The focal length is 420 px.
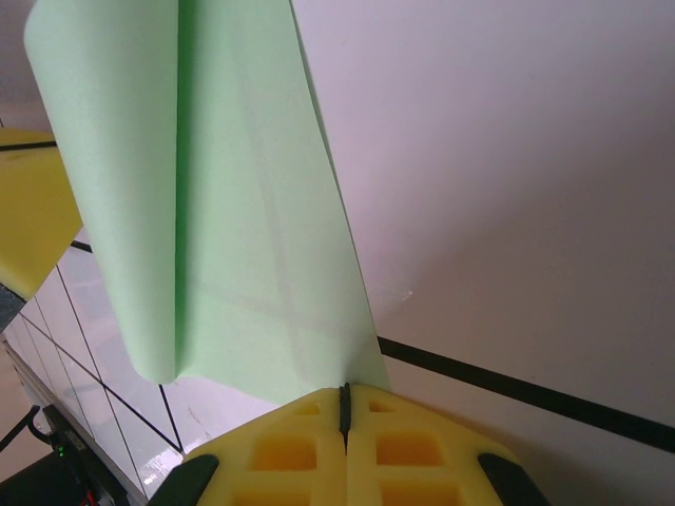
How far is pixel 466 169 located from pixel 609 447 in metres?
0.045

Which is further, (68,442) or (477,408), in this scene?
(68,442)

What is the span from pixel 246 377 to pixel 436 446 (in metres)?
0.073

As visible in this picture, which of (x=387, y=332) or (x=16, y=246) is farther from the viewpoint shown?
(x=16, y=246)

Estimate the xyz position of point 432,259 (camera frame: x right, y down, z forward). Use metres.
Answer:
(0.016, 0.000, 0.068)

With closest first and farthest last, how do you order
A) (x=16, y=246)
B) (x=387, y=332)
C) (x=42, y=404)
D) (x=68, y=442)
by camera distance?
1. (x=387, y=332)
2. (x=16, y=246)
3. (x=68, y=442)
4. (x=42, y=404)

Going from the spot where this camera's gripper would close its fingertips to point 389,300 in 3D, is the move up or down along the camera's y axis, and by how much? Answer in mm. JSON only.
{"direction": "up", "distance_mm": 26}

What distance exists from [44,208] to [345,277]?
0.281 feet

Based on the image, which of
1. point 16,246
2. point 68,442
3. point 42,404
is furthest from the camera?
point 42,404

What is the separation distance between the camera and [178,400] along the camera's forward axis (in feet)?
0.574

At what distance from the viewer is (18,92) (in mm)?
175

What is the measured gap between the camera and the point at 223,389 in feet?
0.462

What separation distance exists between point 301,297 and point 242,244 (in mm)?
21

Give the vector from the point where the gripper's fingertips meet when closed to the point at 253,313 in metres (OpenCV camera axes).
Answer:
(-0.024, -0.020, 0.017)

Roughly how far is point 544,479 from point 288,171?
0.071 meters

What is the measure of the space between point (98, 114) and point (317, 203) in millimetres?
46

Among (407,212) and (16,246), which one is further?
(16,246)

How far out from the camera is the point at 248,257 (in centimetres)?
10.2

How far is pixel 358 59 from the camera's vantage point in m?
0.064

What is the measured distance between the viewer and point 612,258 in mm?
50

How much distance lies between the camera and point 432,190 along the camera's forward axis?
63 millimetres

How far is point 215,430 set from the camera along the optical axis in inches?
6.31

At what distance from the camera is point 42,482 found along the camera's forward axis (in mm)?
380

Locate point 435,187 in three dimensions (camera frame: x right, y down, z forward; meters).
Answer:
(0.015, -0.011, 0.063)

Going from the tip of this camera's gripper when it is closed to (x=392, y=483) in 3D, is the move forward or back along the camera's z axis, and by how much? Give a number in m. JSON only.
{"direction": "back", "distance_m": 0.035}

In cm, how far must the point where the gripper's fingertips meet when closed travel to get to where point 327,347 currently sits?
1.5

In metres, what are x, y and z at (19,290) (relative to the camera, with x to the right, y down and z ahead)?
(-0.084, 0.009, 0.109)
